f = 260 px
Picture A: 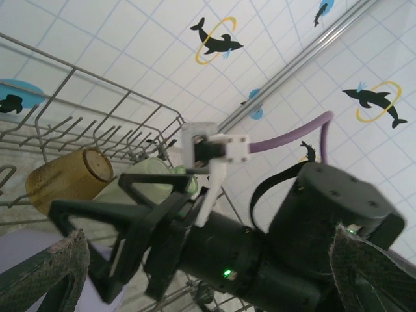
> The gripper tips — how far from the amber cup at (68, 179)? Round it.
About 25 centimeters
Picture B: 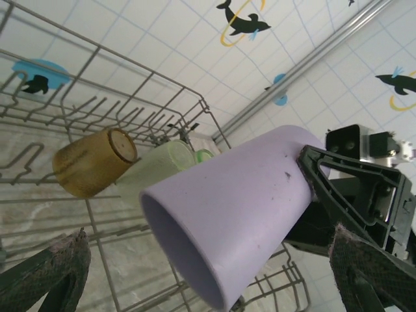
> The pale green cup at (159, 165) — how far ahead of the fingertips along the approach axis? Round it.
About 25 centimeters
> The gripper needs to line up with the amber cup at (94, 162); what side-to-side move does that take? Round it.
13 centimeters left
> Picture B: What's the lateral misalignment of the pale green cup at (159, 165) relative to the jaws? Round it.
7 centimeters left
